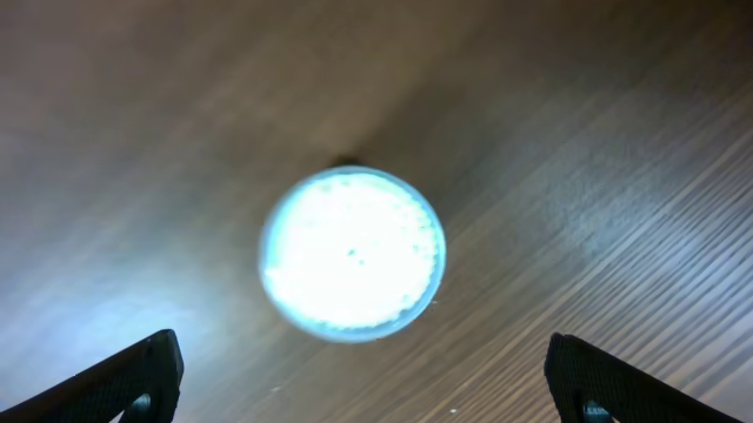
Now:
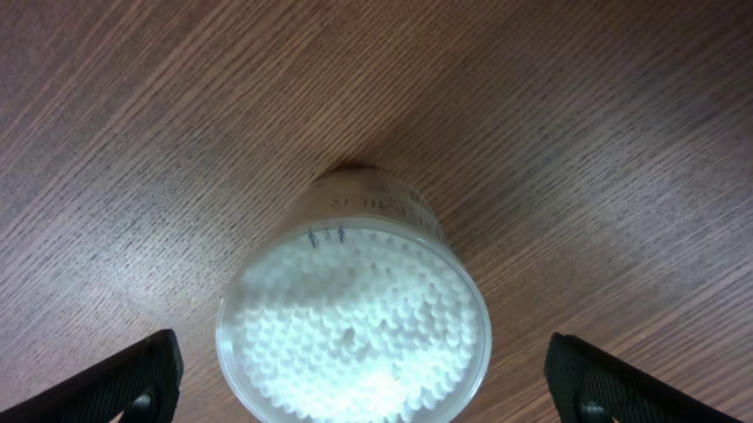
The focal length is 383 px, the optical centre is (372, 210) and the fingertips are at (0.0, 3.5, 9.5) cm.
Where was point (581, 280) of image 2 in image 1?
[524, 243]
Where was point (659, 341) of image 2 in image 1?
[592, 290]
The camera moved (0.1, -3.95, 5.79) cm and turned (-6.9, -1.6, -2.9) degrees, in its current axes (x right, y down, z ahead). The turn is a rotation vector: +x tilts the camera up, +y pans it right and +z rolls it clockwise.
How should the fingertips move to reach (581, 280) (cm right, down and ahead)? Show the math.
Match in image 1: (524, 243)
Lens distortion: small
Corrected for the turn = (524, 243) rotated by (6.9, 1.6, 2.9) degrees = (535, 205)
Disparity in y = 205 − 280 = -75 px
Pixels from centre = 205 − 210 = -5 px
Depth = (focal length × move down − pixels from centre × move ahead) ÷ disparity = (383 × (-3.95) − (-5) × 5.79) ÷ (-75) = (-1512.85 − (-28.95)) ÷ (-75) = -1483.9 ÷ (-75) = 19.8 cm
Right of the camera = (x − centre x) × depth ÷ focal length = (581 − 372) × 19.8 ÷ 383 = 10.8 cm
Down from the camera = (y − centre y) × depth ÷ focal length = (280 − 210) × 19.8 ÷ 383 = 3.6 cm
From the fingertips = (right, down, depth) − fingertips = (10.8, 3.6, 19.8) − (0.0, 3.5, 9.5) = (10.8, 0.1, 10.3) cm
Would closing now pinch that exact spot? no
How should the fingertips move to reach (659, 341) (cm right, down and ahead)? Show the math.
Match in image 1: (592, 290)
Lens distortion: small
Corrected for the turn = (592, 290) rotated by (6.9, 1.6, 2.9) degrees = (599, 255)
Disparity in y = 255 − 341 = -86 px
Pixels from centre = 255 − 210 = 45 px
Depth = (focal length × move down − pixels from centre × move ahead) ÷ disparity = (383 × (-3.95) − 45 × 5.79) ÷ (-86) = (-1512.85 − 260.55) ÷ (-86) = -1773.4 ÷ (-86) = 20.6 cm
Right of the camera ≈ 15.6 cm
Down from the camera ≈ 7.2 cm
From the fingertips = (right, down, depth) − fingertips = (15.6, 7.2, 20.6) − (0.0, 3.5, 9.5) = (15.6, 3.7, 11.1) cm
Would closing now pinch that exact spot? no
